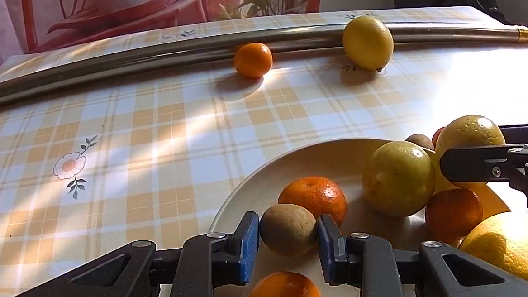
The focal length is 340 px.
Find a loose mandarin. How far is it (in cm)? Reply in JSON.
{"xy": [253, 59], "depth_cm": 32.3}
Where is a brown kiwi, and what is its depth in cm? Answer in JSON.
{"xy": [288, 229], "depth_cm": 14.3}
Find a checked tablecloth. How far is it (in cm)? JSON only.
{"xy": [111, 142], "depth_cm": 26.1}
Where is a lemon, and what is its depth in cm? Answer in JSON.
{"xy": [368, 42], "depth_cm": 33.5}
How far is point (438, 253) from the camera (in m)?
0.087
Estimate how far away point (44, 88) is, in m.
0.303
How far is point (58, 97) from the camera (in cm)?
30.9
